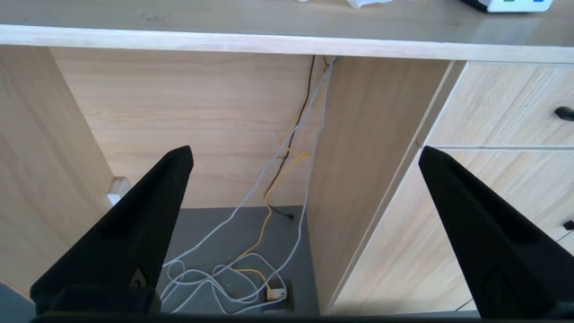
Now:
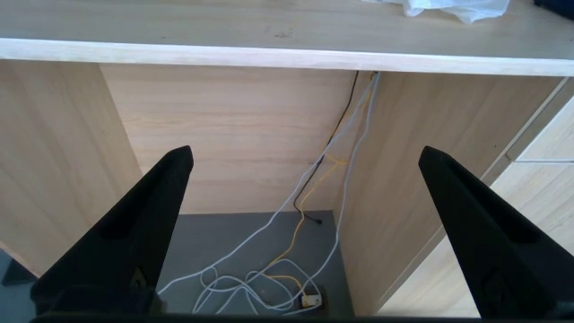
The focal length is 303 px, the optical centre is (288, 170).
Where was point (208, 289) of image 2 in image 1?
[174, 282]
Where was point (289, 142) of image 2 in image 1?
[252, 135]
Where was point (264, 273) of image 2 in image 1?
[230, 266]
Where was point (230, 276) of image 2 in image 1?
[197, 270]
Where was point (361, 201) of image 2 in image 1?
[323, 195]
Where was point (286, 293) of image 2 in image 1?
[251, 287]
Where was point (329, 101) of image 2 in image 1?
[288, 94]
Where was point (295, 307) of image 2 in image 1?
[260, 300]
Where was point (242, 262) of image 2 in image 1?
[210, 256]
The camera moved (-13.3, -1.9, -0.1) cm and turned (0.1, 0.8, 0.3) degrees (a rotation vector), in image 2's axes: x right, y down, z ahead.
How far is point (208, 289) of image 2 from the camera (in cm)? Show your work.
Same point in image 1: (174, 282)
Lens distortion: small
Corrected for the turn = (174, 282) rotated by (-0.1, -0.8, -0.3) degrees = (170, 284)
Shift in x = 170 - 208 = -38 px
Pixels from centre = 170 - 288 = -118 px
Depth = (focal length * move right - pixels from centre * move ahead) / shift = (303 * (-13.3) - (-118) * (-0.1)) / (-38) = (-4029.9 - 11.8) / (-38) = -4041.7 / (-38) = 106.4 cm
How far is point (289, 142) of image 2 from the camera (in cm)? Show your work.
Same point in image 1: (252, 135)
Lens distortion: small
Corrected for the turn = (252, 135) rotated by (-0.1, -0.8, -0.3) degrees = (248, 136)
Shift in x = 248 - 289 = -41 px
Pixels from centre = 248 - 288 = -40 px
Depth = (focal length * move right - pixels from centre * move ahead) / shift = (303 * (-13.3) - (-40) * (-0.1)) / (-41) = (-4029.9 - 4) / (-41) = -4033.9 / (-41) = 98.4 cm
